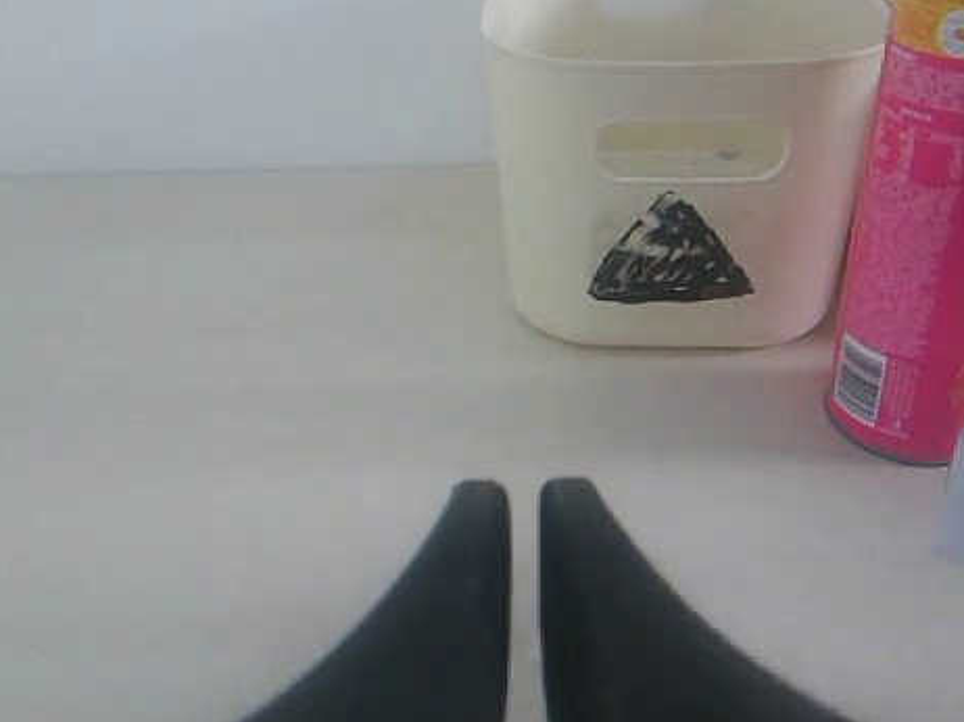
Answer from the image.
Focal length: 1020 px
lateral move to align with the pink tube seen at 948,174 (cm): 14.4 to the right
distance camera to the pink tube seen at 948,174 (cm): 35.6
